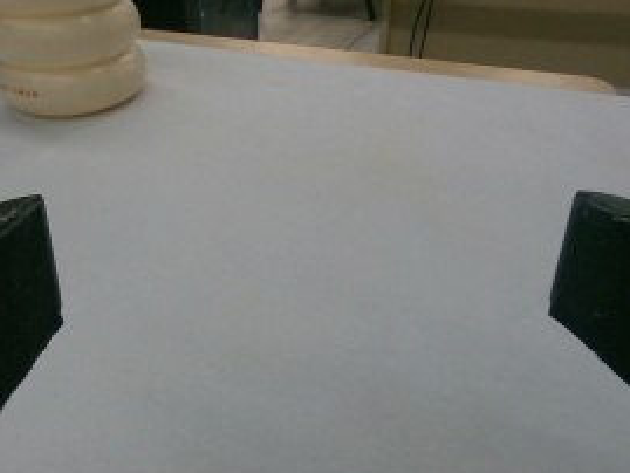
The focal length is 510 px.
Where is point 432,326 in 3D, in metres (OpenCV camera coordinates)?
(0.042, 0.032, 0.189)

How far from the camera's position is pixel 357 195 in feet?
0.854

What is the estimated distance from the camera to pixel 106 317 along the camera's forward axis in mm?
186

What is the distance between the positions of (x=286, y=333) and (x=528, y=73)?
1.333 feet

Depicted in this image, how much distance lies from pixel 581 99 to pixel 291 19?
319.6cm

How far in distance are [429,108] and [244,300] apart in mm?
218

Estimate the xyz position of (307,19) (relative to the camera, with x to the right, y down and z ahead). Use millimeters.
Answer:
(-50, -1407, 3266)

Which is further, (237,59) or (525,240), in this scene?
(237,59)

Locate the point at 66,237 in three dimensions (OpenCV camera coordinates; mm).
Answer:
(-113, 1, 223)

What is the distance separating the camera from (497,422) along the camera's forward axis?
159 millimetres

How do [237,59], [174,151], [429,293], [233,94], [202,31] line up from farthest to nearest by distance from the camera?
1. [202,31]
2. [237,59]
3. [233,94]
4. [174,151]
5. [429,293]

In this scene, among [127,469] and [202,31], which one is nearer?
[127,469]

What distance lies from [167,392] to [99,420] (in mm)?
22

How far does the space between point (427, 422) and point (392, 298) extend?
54 mm

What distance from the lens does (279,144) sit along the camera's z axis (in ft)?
0.999

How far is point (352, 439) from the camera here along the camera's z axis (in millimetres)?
152

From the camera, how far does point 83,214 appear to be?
0.239 meters

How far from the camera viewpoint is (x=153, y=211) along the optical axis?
243 millimetres

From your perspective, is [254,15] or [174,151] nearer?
[174,151]

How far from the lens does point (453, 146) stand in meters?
0.307

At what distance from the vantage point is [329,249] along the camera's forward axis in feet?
0.736

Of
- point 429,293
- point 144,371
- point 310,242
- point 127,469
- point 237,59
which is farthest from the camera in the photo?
point 237,59

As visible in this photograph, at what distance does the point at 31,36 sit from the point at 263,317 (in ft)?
0.771
